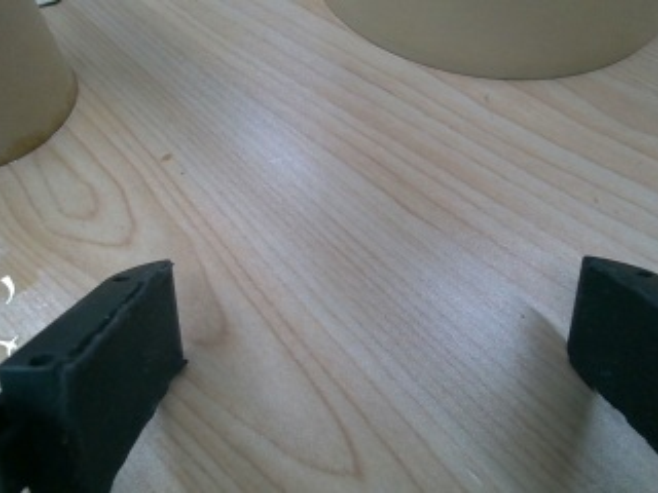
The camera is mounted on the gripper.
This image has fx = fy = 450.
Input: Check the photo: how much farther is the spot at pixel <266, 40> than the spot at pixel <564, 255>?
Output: 3.9 centimetres.
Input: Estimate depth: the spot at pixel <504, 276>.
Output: 10.6 centimetres.
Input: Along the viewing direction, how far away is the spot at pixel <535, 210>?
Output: 11.5 centimetres.
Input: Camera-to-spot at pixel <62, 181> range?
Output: 12.0 centimetres.
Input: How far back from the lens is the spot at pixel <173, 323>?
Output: 8.3 centimetres.
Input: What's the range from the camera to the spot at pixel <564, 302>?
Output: 10.3 centimetres.
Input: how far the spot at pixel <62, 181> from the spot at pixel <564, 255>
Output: 13.2 centimetres.
